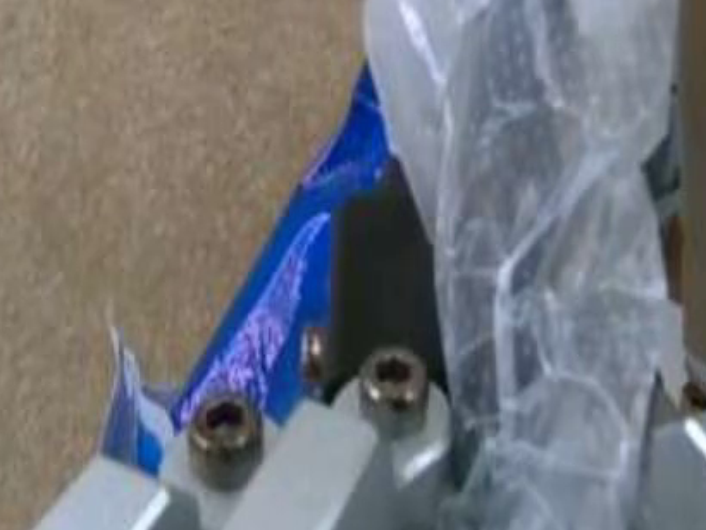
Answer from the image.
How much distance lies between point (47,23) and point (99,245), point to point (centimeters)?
11 cm.

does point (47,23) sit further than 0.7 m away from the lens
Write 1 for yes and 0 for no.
0

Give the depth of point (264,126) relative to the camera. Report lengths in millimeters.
467 mm.

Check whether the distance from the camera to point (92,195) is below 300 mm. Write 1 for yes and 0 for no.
0

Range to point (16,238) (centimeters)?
44 cm.

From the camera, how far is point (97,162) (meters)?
0.45 m.

